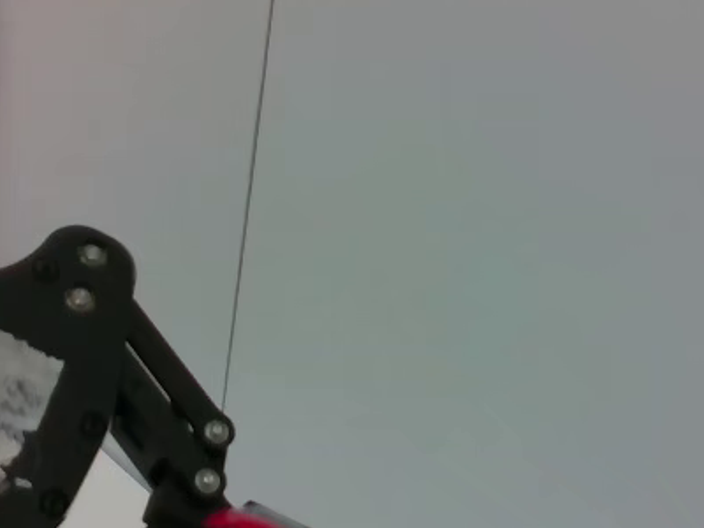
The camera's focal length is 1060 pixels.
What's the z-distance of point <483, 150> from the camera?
44.0 centimetres

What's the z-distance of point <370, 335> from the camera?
50.3 centimetres

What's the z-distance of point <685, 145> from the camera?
36.7 centimetres

